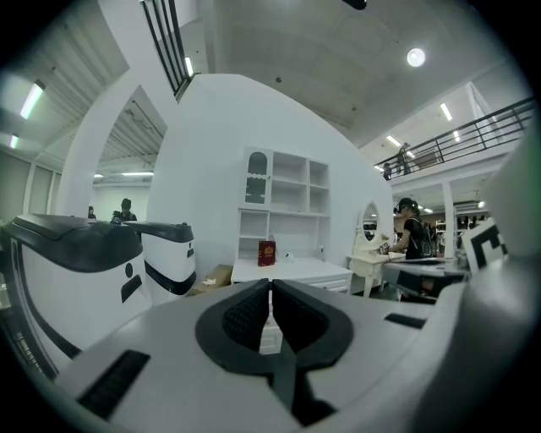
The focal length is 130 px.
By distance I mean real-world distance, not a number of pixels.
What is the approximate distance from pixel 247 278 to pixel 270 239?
0.576m

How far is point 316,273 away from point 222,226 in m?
1.072

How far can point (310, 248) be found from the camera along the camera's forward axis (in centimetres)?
156.8

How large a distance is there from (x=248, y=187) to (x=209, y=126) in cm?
112.8

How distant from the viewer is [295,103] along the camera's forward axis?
5.578ft

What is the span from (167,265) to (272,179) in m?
1.160

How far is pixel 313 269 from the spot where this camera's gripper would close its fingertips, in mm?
1128

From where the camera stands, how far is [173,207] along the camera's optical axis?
1293 millimetres

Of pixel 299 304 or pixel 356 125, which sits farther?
pixel 356 125

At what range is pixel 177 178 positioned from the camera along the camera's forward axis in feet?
4.310

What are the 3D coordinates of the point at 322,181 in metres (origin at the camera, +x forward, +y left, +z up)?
(1.521, -0.684, 0.447)

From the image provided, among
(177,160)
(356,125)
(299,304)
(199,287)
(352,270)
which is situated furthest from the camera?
(356,125)

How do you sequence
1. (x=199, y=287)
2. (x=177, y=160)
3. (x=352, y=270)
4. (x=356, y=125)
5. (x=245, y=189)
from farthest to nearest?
(x=356, y=125), (x=352, y=270), (x=177, y=160), (x=245, y=189), (x=199, y=287)

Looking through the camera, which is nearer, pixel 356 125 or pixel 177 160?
pixel 177 160

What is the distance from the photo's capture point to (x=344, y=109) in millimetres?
3753

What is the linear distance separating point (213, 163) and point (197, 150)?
303mm

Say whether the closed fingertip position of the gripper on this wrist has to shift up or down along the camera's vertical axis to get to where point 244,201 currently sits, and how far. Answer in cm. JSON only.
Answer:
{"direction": "up", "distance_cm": 19.3}

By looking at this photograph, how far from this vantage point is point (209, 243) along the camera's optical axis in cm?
135.0

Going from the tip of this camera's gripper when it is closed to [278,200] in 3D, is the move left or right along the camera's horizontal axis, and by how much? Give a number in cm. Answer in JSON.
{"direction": "right", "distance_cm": 10.9}

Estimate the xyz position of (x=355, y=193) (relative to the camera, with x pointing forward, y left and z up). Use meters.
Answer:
(1.780, -1.376, 0.369)

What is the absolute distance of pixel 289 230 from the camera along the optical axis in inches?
60.30

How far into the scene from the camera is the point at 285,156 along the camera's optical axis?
1375 millimetres

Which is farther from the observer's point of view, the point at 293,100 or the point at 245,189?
the point at 293,100

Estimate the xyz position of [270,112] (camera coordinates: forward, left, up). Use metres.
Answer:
(1.585, -0.019, 1.539)

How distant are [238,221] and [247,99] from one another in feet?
6.193

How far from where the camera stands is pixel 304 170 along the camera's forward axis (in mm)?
1410

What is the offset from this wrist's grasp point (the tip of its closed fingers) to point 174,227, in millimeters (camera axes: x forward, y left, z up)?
(730, 725, -28)
